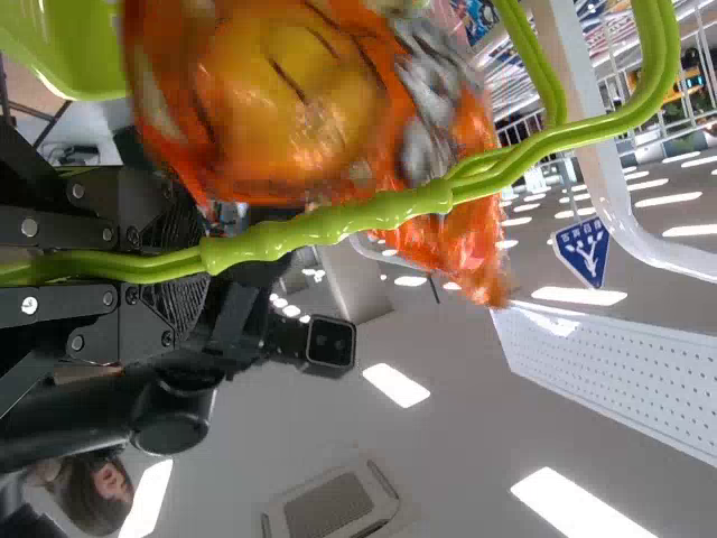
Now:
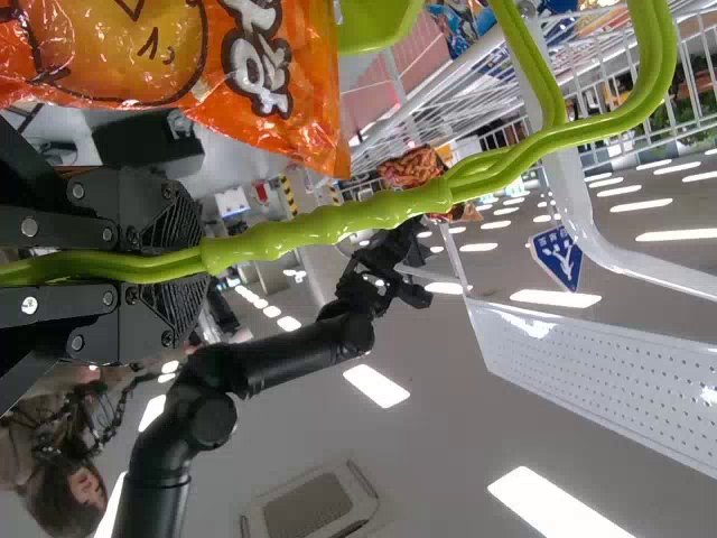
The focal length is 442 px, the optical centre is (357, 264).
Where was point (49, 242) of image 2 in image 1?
on the gripper
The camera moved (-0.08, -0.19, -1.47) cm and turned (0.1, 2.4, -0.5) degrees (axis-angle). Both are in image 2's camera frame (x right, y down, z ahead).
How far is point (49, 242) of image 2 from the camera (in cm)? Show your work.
In image 1: it moves with the camera, so can't triangulate
Depth by eye ~ 11.8 cm
